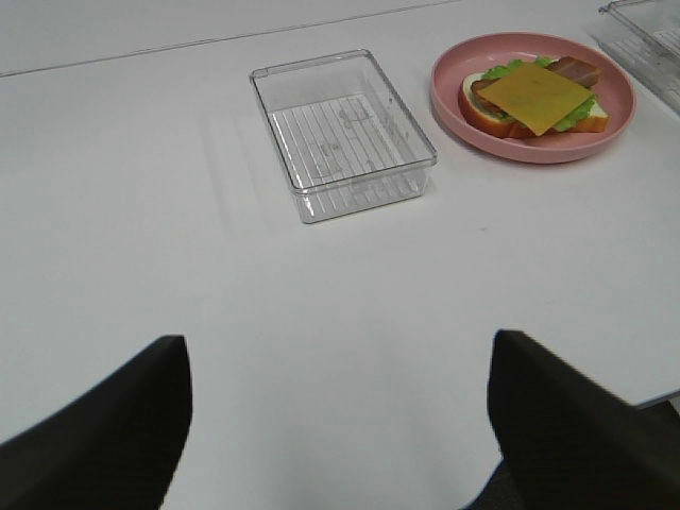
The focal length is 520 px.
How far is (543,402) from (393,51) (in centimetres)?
61.9

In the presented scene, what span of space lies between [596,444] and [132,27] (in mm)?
757

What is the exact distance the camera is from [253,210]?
48.5 cm

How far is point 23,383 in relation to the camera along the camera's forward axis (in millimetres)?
377

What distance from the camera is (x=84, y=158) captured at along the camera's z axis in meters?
0.532

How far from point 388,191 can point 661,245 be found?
0.238m

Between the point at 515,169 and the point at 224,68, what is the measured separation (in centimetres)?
36.0

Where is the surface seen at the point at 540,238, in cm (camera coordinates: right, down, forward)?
(17.7, 0.6, 46.1)

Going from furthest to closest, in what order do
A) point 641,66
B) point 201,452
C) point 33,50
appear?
point 33,50 → point 641,66 → point 201,452

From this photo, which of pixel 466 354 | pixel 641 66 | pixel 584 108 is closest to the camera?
pixel 466 354

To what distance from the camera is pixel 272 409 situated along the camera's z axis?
36.3 cm

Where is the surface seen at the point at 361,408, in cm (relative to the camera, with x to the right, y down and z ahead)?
(1.6, 12.2, 36.2)

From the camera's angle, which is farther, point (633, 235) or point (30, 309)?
point (633, 235)

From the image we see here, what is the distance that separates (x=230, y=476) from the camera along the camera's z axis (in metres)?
0.334

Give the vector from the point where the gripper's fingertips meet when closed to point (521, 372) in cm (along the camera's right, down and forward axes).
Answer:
(3.6, -0.4, -1.8)

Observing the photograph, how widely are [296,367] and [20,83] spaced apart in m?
0.495

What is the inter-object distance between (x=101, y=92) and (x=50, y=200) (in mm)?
171

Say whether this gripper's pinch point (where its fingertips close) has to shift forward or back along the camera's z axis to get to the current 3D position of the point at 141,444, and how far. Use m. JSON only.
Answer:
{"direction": "back", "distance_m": 0.028}

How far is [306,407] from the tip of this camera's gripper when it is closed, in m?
0.259

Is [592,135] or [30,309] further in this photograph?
[592,135]

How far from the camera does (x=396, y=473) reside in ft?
1.101

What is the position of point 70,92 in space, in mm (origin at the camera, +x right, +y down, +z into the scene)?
(-305, -159, 605)

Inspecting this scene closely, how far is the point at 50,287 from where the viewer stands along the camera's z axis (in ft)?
1.413

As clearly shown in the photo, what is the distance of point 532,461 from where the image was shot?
10.0cm

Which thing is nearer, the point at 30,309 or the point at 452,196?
the point at 30,309

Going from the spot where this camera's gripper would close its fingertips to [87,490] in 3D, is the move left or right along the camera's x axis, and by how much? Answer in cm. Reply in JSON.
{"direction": "left", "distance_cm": 3.5}

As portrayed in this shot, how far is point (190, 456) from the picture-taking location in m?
0.343
